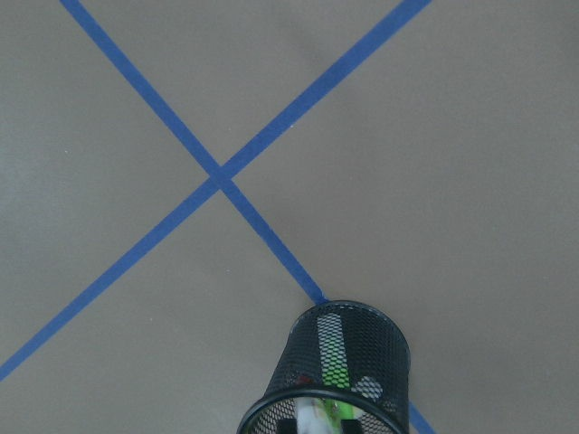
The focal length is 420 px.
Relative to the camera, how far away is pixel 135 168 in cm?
29.1

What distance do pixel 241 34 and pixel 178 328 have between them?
0.213m

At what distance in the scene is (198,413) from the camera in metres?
0.337

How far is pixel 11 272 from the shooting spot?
34.4 cm

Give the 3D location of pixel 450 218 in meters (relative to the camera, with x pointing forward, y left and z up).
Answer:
(0.251, -0.097, 0.000)

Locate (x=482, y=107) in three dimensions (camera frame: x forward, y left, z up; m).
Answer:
(0.231, -0.107, 0.062)

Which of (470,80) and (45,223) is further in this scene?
(45,223)

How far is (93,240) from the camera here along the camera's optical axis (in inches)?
12.43

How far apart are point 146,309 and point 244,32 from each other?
21.2 cm

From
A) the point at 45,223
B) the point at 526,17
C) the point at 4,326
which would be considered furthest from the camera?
the point at 4,326

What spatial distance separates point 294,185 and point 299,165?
1.4cm

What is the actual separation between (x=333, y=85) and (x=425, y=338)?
17.2cm

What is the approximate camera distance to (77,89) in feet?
0.936

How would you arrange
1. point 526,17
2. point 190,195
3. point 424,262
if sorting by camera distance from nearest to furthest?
point 526,17
point 424,262
point 190,195

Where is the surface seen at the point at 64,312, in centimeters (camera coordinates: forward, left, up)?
(34.2, 18.3, -7.7)

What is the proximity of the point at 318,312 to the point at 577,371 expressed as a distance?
163 millimetres

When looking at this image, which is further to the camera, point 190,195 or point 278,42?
point 190,195

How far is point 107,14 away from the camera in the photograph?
26.6cm

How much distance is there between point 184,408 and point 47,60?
279mm

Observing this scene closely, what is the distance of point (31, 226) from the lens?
1.070 ft

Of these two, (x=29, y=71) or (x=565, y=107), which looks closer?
(x=565, y=107)

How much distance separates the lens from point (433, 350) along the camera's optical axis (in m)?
0.276

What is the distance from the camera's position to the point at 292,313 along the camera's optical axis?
0.961 ft
